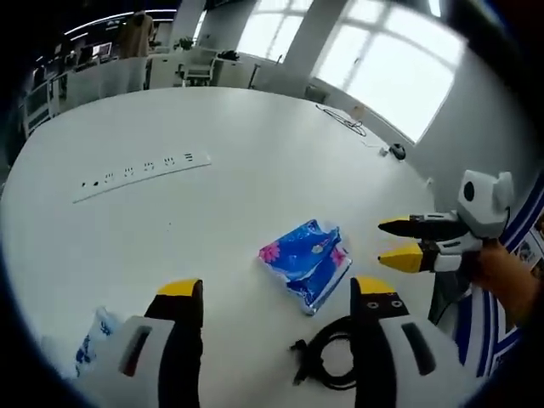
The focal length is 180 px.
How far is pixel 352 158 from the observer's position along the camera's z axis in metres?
0.637

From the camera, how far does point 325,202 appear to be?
1.224 feet

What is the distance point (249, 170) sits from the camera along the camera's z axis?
1.167 ft

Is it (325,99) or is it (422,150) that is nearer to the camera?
(422,150)

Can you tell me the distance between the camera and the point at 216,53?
2.012 meters

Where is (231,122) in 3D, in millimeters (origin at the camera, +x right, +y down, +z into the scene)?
(-134, -235, 482)

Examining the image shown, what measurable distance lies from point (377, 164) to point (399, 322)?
33.52 inches

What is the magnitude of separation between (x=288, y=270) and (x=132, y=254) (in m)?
0.206

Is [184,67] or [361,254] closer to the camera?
[361,254]

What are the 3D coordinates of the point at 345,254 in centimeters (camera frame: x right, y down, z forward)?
(11.9, 9.1, 28.5)

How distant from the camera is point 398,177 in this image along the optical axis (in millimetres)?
774

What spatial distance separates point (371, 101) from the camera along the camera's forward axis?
68.24 inches

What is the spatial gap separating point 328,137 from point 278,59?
265.9 centimetres

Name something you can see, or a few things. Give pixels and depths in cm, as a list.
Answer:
- blue tissue pack [306,262]: 23.5 cm
- white table [255,144]: 43.5 cm

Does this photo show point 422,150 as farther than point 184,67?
No

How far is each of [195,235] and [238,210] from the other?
8.2 cm

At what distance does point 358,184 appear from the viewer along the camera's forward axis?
498 millimetres

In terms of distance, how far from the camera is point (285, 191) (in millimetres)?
349
